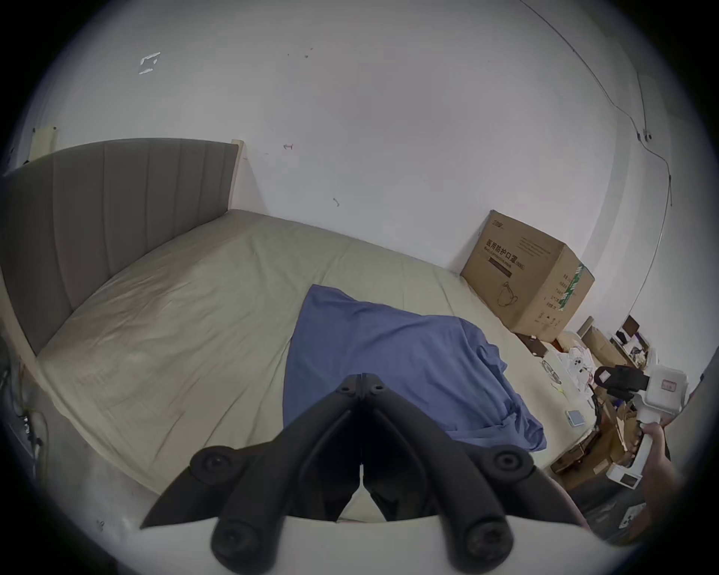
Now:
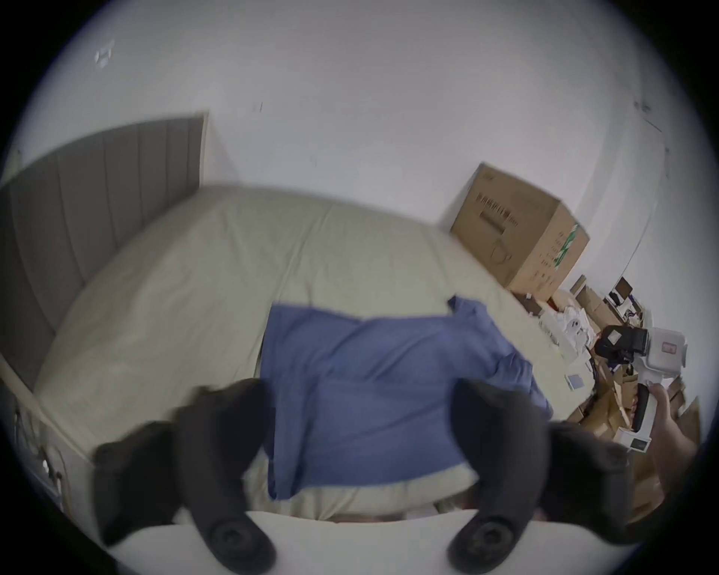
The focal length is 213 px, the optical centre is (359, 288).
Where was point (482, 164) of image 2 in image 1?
[492, 212]
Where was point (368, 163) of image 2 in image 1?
[387, 206]
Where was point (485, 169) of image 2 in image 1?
[495, 216]
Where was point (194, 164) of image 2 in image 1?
[226, 188]
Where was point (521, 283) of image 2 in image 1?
[526, 325]
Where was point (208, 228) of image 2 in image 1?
[236, 250]
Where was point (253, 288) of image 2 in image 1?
[276, 309]
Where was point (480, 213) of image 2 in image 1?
[489, 258]
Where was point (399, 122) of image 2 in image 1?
[417, 170]
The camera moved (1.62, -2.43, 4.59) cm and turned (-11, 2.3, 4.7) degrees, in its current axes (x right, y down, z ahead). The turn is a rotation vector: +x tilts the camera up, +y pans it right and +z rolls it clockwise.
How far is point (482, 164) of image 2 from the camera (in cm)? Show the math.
Same point in image 1: (492, 212)
Lens distortion: too large to triangulate
Depth by eye ≈ 101.3 cm
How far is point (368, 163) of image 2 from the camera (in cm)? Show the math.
Same point in image 1: (387, 206)
Lens distortion: too large to triangulate
Depth by eye ≈ 97.0 cm
